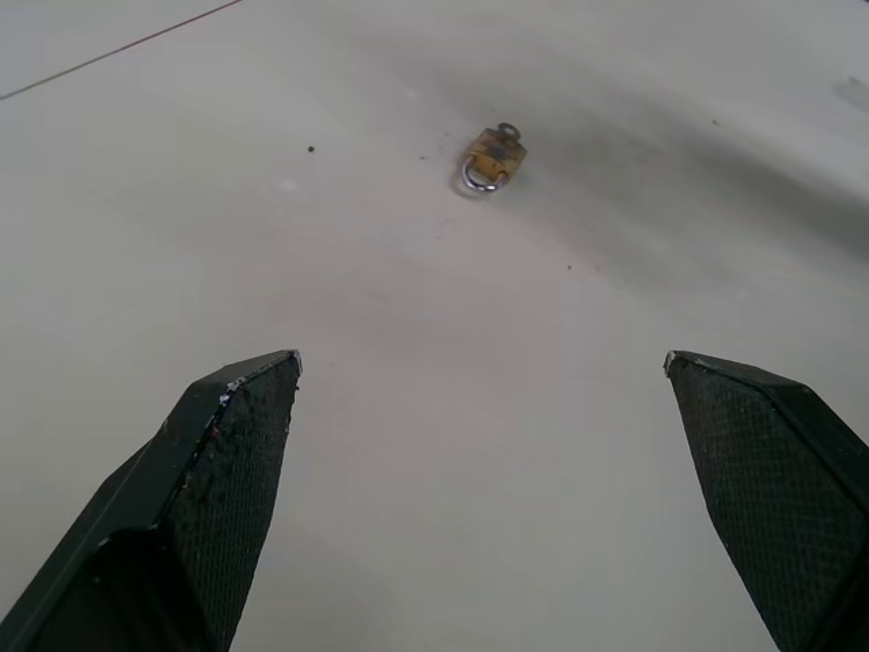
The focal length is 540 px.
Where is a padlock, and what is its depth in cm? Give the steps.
Location: (492, 156)
Edges: (474, 140), (511, 177)
Apparent size = √((511 − 474)² + (177 − 140)²) = 52 px
Actual size ≈ 2.4 cm
Distance = focal length × actual size / apparent size = 540 × 2.4 / 52 = 24.9 cm
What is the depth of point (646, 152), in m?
0.273
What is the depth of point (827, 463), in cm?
6.3
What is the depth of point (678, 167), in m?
0.274
